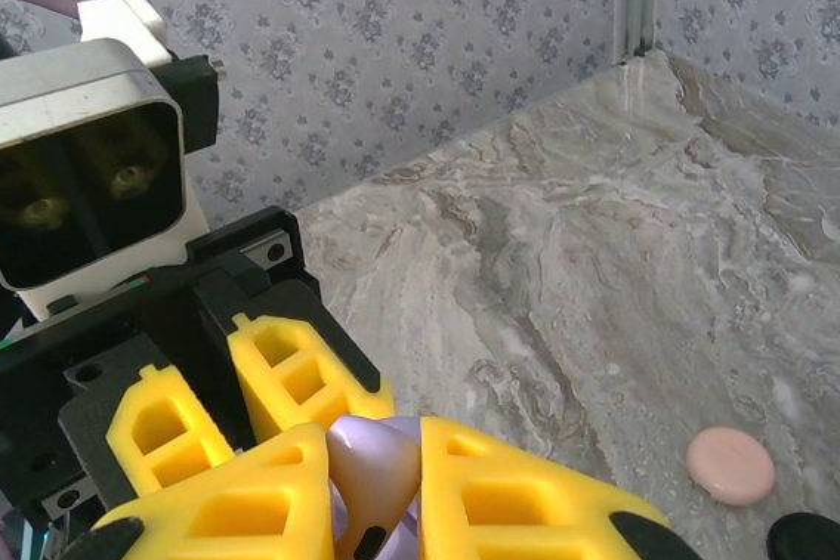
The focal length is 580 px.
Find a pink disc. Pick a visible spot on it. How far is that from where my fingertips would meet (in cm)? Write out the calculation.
Where the fingertips would meet: pixel (375, 452), depth ~ 9.3 cm
Pink disc: pixel (732, 466), depth ~ 37.0 cm
Forward = object depth - fingertip depth = 37.0 - 9.3 = 27.7 cm
Right of the fingertips ~ 23.5 cm
Down from the fingertips ~ 11.5 cm
Straight-line distance = sqrt(forward**2 + right**2 + down**2) = sqrt(27.7**2 + 23.5**2 + 11.5**2) = 38.1 cm
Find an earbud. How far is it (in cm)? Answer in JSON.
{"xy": [382, 472], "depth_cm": 8.5}
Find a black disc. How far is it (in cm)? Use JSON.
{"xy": [803, 551], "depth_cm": 32.9}
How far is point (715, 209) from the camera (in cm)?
54.5
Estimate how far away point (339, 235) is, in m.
0.662
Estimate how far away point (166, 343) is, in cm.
15.8
